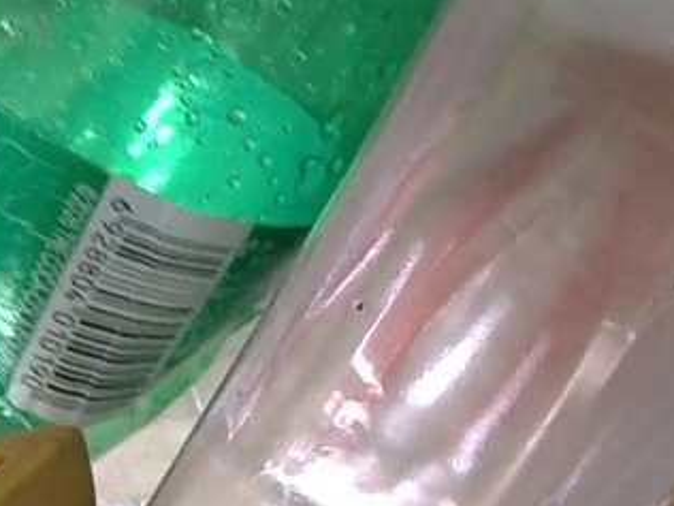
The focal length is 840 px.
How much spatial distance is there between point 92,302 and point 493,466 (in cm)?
4.5

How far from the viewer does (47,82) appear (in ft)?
0.278

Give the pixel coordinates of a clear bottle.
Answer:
(594, 212)

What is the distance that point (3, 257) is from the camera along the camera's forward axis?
3.56 inches

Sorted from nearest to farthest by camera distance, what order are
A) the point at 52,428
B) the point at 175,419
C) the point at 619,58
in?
the point at 619,58 < the point at 52,428 < the point at 175,419

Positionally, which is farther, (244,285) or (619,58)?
(244,285)

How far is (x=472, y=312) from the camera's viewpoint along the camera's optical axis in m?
0.077

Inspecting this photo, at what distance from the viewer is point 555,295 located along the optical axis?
7.5 centimetres

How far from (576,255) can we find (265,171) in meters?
0.034

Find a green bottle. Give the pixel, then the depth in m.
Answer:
[167, 20], 0.084 m

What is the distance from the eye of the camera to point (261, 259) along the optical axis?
0.317 feet

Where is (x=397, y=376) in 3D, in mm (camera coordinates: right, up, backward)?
(6, -11, -80)

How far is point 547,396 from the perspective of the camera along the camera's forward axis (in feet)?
0.252

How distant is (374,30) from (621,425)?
46mm

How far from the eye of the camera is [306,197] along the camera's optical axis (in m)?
0.093

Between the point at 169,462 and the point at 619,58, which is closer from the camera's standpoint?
the point at 619,58

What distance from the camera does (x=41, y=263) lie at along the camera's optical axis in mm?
90

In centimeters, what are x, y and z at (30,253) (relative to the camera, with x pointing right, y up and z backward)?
(-3.2, 0.0, -9.0)

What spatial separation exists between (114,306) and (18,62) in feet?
0.089
